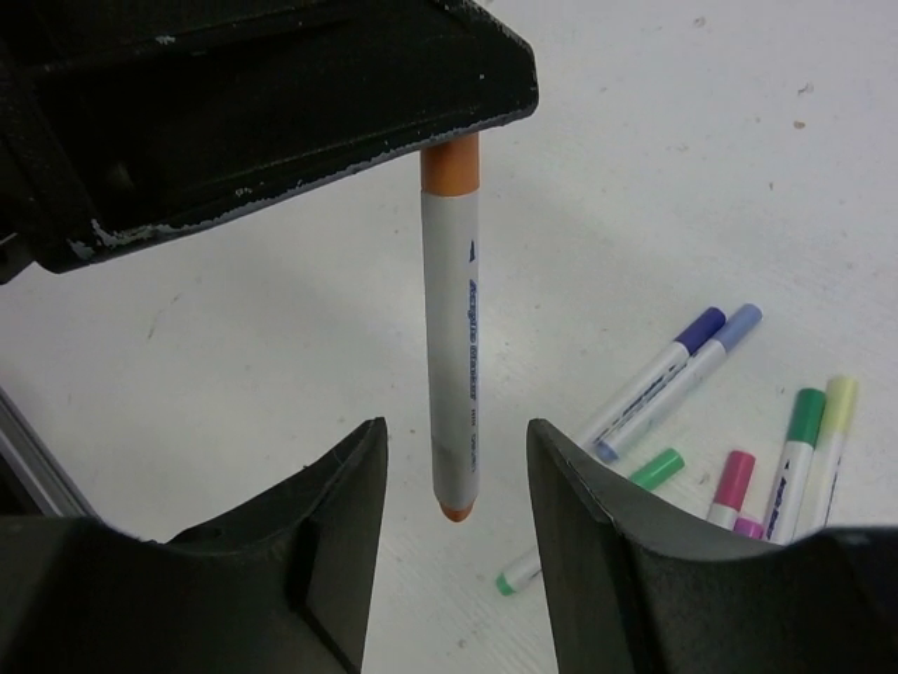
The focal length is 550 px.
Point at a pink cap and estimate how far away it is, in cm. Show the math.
Pixel: (740, 462)
Endpoints: (727, 504), (744, 452)
Span in the image = sqrt((744 - 727)**2 + (504 - 452)**2) = 55 px
True span ~ 2.9 cm
Depth = focal length * true span / span in the image = 550 * 2.9 / 55 = 29.0 cm
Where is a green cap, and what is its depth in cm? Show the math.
Pixel: (808, 400)
Endpoints: (800, 441), (813, 389)
Span in the image = sqrt((813 - 800)**2 + (441 - 389)**2) = 54 px
True span ~ 2.9 cm
Depth = focal length * true span / span in the image = 550 * 2.9 / 54 = 29.5 cm
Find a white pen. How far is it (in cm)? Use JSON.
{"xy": [451, 164], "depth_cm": 10.9}
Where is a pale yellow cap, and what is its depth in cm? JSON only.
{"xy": [839, 386], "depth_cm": 29.2}
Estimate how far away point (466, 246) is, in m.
0.120
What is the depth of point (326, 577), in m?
0.084
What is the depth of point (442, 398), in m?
0.132
